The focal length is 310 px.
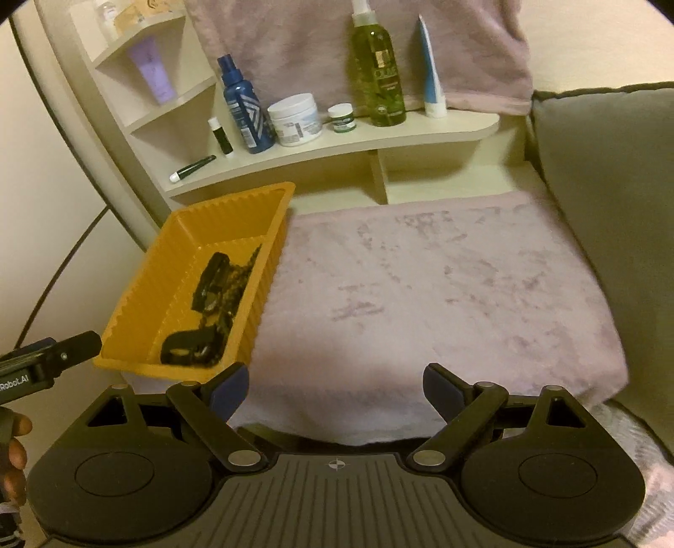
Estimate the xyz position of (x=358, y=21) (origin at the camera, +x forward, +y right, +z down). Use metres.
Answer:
(0.265, 0.025, -0.312)

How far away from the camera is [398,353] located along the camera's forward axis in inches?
10.74

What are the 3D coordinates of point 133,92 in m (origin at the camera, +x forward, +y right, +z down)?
(0.340, -0.317, -0.307)

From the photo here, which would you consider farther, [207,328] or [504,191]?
[504,191]

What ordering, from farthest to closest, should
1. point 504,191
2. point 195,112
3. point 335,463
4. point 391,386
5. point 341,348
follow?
1. point 195,112
2. point 504,191
3. point 341,348
4. point 391,386
5. point 335,463

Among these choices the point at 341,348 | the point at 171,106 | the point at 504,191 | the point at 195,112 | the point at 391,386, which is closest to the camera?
the point at 391,386

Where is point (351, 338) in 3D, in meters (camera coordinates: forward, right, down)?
(0.296, 0.015, 0.046)

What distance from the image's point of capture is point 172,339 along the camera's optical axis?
31.0 centimetres

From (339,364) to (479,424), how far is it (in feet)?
0.725

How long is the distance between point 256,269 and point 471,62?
0.371 meters

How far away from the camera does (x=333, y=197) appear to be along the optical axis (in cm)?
46.4

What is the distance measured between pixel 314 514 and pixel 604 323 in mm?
319

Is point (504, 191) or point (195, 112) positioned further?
point (195, 112)

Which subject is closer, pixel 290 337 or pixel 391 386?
pixel 391 386

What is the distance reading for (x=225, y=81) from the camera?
1.085ft

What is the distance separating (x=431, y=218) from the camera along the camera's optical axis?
373 millimetres

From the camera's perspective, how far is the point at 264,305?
34.9cm

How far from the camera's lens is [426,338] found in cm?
27.5

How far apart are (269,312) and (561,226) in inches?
14.35

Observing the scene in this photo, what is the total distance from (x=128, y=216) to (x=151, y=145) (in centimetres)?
23.3

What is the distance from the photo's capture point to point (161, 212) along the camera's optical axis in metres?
0.601

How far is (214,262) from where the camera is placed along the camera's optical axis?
35.7cm

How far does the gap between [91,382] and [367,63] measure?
2.313 ft
